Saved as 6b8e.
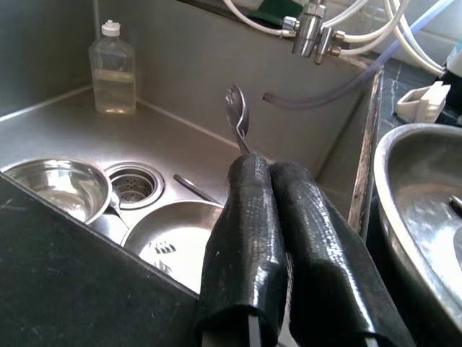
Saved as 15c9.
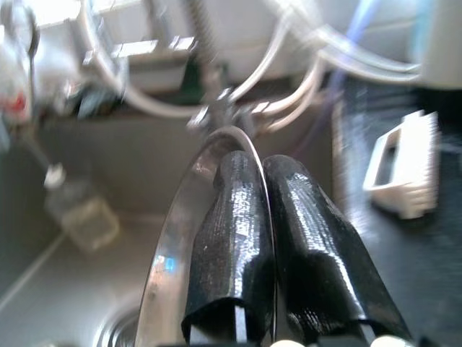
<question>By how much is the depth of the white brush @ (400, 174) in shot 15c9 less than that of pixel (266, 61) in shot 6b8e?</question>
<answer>0.300 m.</answer>
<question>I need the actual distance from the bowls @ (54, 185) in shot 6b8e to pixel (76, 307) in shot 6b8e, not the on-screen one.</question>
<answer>0.401 m.</answer>
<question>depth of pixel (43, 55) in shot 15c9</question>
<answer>0.468 m.</answer>
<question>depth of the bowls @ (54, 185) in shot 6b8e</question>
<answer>0.412 m.</answer>
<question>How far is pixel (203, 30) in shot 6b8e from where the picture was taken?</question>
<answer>0.492 m.</answer>
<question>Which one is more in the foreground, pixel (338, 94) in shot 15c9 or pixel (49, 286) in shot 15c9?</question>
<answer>Pixel (338, 94) in shot 15c9.</answer>
